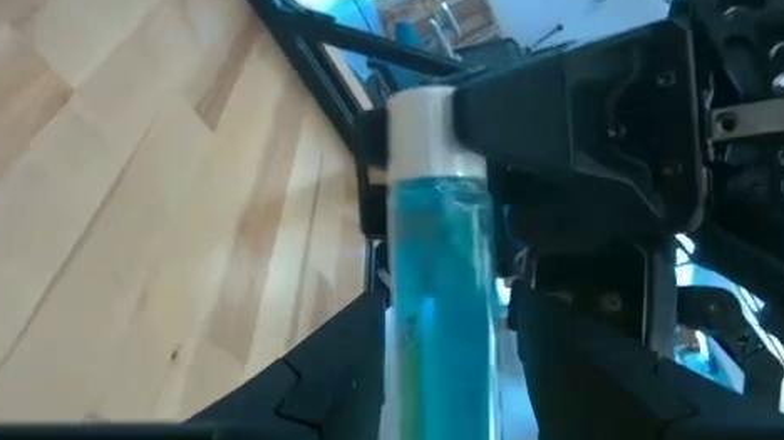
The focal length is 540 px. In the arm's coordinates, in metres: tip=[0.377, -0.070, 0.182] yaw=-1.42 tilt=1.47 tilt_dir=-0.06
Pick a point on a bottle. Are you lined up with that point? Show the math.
Bottle: at (444, 296)
Spot straight below the gripper: below the picture
Gap right in the picture: about 0.006 m
Gap up in the picture: about 0.012 m
Picture right, in the arm's axes = (cos(yaw), sin(yaw)) = (cos(-1.42), sin(-1.42)) = (0.150, -0.989)
Picture up, in the arm's axes = (-sin(yaw), cos(yaw)) = (0.989, 0.150)
Move = gap right * picture right + gap up * picture up = 0.006 * (0.150, -0.989) + 0.012 * (0.989, 0.150) = (0.013, -0.004) m
Target = tip + move = (0.377, -0.070) + (0.013, -0.004) = (0.390, -0.074) m
Length of the move = sqrt(0.013^2 + (-0.004)^2) = 0.014 m
Lined up (within 0.02 m)? 0.014 < 0.02, so yes
